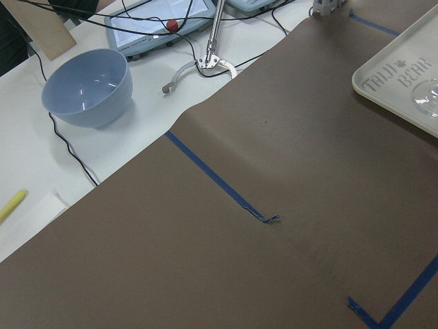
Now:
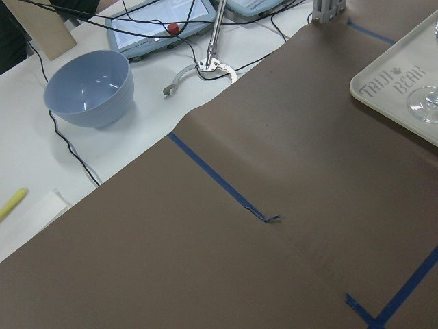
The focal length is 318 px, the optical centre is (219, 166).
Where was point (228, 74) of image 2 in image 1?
[228, 70]
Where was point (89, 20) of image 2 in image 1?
[89, 19]
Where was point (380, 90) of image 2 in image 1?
[383, 84]
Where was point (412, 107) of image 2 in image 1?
[417, 101]
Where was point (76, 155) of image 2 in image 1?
[75, 156]
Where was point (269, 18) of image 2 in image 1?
[270, 13]
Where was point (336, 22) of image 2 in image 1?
[337, 15]
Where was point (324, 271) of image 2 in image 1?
[325, 273]
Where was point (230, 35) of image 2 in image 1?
[230, 31]
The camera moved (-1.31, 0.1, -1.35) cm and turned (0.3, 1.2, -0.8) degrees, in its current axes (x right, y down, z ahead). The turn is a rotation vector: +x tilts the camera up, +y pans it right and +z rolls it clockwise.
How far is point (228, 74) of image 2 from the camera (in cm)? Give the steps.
Match in image 1: (228, 70)
Lens distortion: small
Corrected for the turn = (228, 70) rotated by (-0.3, -1.2, 0.8) degrees = (223, 72)
Disparity in x = 223 - 228 = -5 px, too small to triangulate
Depth ≈ 74.3 cm
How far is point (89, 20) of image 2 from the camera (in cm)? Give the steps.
Match in image 1: (89, 19)
Lens distortion: small
Corrected for the turn = (89, 19) rotated by (-0.3, -1.2, 0.8) degrees = (84, 18)
Disparity in x = 84 - 89 = -5 px, too small to triangulate
Depth ≈ 97.5 cm
